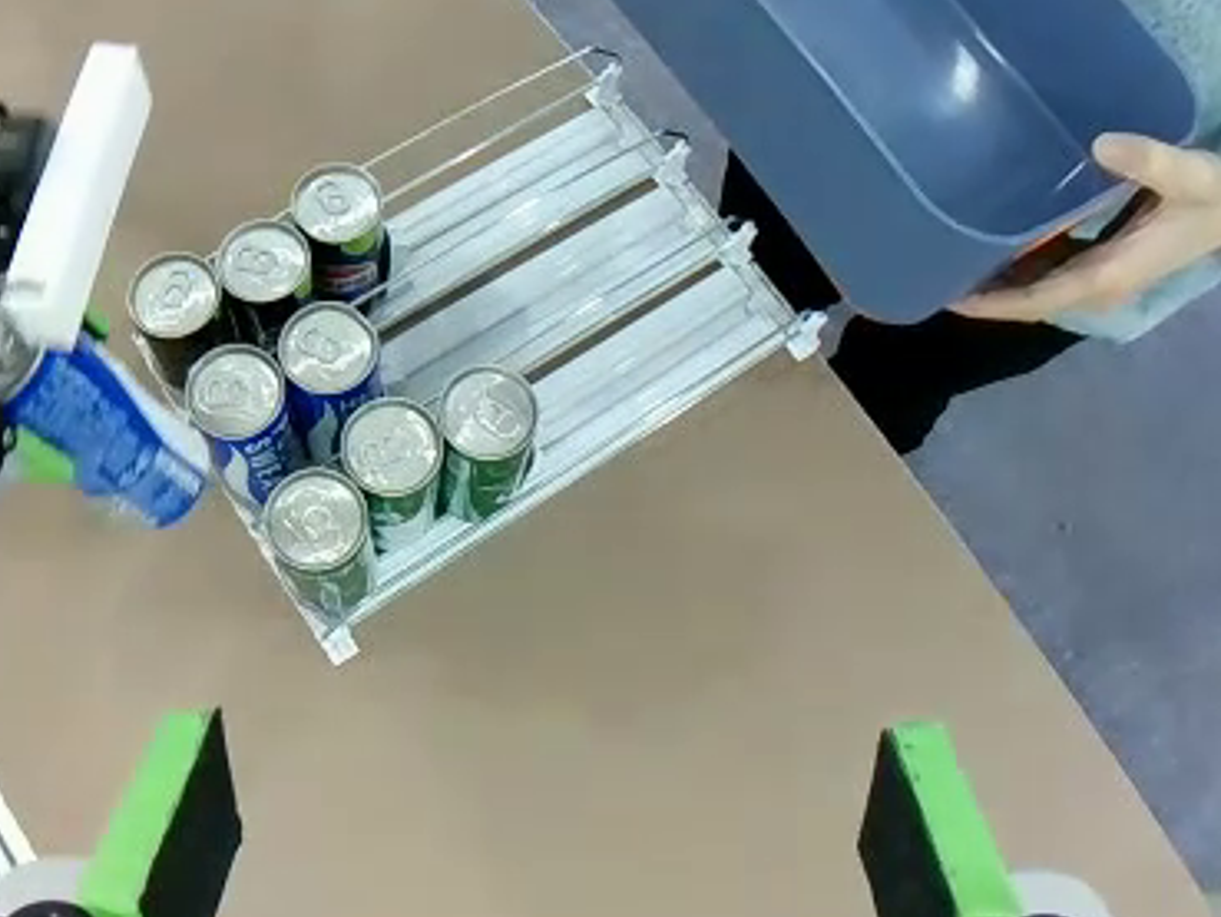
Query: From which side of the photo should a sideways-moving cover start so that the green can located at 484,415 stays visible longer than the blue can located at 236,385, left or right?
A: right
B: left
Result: B
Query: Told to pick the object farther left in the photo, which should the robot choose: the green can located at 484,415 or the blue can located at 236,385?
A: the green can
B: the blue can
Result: B
